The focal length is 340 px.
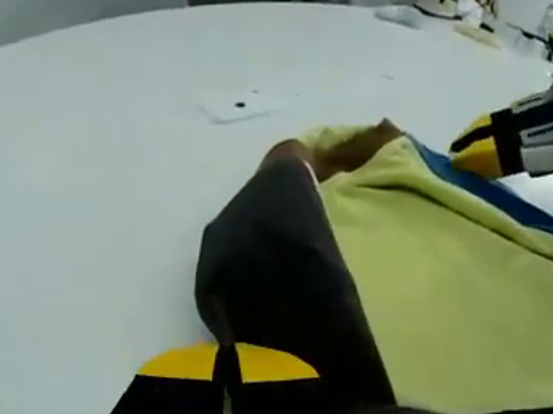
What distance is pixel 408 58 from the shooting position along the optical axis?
510 mm

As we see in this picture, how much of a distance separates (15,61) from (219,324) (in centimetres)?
58.6

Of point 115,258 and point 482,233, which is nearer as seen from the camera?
point 115,258

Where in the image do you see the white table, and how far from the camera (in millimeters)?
[31, 244], 152 millimeters

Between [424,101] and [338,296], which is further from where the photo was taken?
[424,101]

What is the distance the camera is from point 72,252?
15.4 centimetres

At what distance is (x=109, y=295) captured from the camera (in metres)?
0.14

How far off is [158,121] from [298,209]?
170 mm

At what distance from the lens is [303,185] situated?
0.524 feet

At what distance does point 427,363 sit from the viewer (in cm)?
12.3

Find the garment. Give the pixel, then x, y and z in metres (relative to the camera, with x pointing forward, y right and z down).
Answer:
[461, 292], at (0.150, 0.095, 0.043)

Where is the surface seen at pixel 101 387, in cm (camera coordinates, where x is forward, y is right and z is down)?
(10.7, -6.7, 7.3)

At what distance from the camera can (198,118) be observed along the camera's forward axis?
0.889ft

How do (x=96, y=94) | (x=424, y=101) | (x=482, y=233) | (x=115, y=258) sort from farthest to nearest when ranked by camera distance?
1. (x=424, y=101)
2. (x=96, y=94)
3. (x=482, y=233)
4. (x=115, y=258)

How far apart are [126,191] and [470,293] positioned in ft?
0.67

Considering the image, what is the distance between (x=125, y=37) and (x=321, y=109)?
39.3 cm

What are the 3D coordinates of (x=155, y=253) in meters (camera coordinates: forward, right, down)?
(0.163, -0.061, 0.024)

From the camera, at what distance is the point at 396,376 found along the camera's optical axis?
0.389ft

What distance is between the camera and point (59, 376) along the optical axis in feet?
0.35
